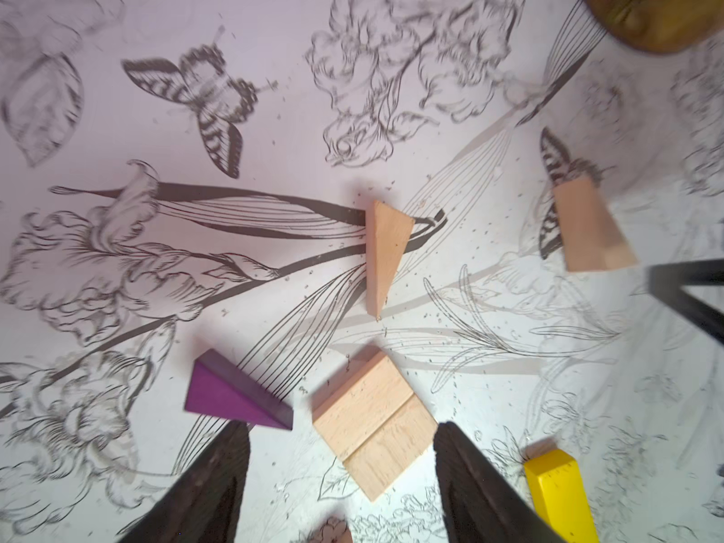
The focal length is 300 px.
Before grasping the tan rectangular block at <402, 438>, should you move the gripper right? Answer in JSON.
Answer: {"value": true}
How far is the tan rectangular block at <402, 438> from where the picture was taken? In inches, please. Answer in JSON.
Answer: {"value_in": 7.4}
